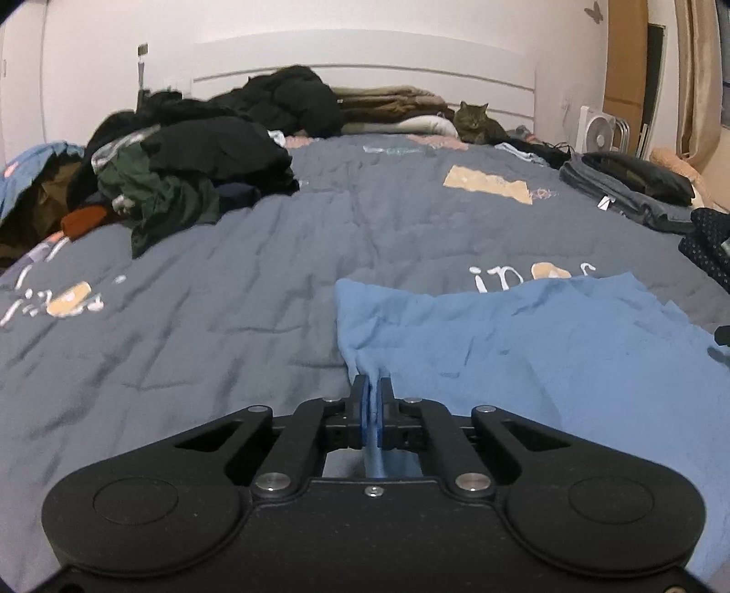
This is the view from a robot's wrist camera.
Operator: What distance separates the surface at (274, 374) from the camera (cm)? Answer in JSON.
Robot: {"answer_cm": 21.0}
Operator: Estimate depth: the surface at (484, 539). Answer in cm. Answer in JSON.
Robot: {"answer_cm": 4.4}
Operator: Depth to the surface at (225, 289), please. Answer in cm. Answer in JSON.
Robot: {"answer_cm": 28.9}
Operator: Checking: how far is the surface at (450, 42) from my camera right now (cm)? Answer in JSON.
Robot: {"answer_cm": 124.2}
